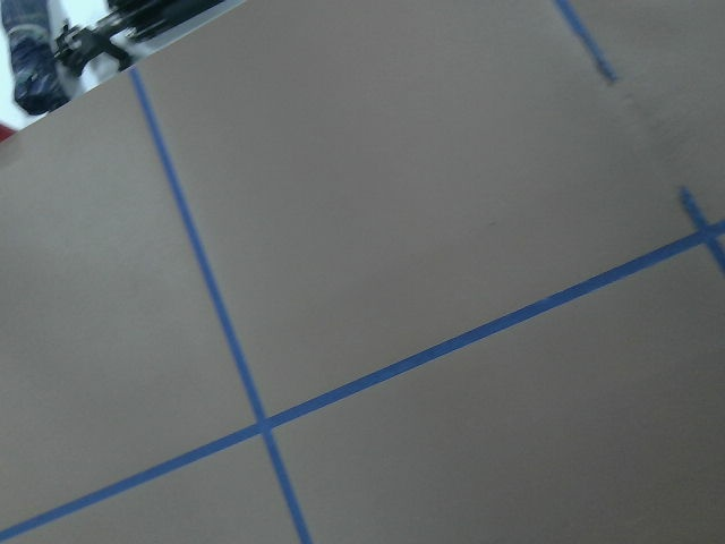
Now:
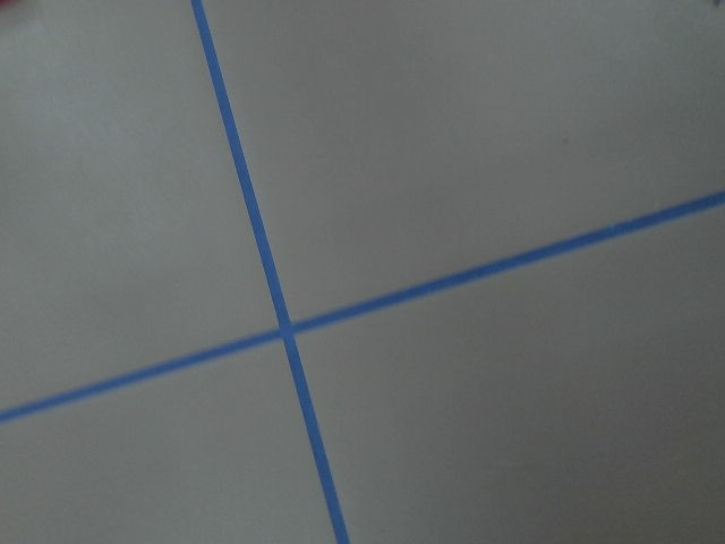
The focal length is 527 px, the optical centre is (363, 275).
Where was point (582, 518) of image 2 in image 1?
out of view
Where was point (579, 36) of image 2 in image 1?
[503, 81]
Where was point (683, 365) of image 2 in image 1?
[627, 393]
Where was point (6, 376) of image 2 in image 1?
out of view
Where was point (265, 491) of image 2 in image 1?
out of view
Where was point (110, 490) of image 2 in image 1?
out of view
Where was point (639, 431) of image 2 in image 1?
[590, 461]
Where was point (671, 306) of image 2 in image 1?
[610, 336]
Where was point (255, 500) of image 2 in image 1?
out of view
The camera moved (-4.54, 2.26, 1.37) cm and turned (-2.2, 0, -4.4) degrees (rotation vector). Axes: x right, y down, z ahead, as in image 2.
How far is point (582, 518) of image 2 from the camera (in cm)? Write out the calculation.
Same point in image 1: out of view, so can't triangulate
Depth ≈ 40.0 cm
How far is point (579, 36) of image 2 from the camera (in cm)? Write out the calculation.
Same point in image 1: (503, 81)
Lens distortion: small
Corrected for the turn = (503, 81) rotated by (2.2, 0, 4.4) degrees = (521, 69)
Shift in x = 521 - 579 = -58 px
Pixels from centre = 521 - 363 = 158 px
Depth = (focal length × move right - pixels from centre × move ahead) / shift = (527 × (-4.54) - 158 × 1.37) / (-58) = (-2392.58 - 216.46) / (-58) = -2609.04 / (-58) = 45.0 cm
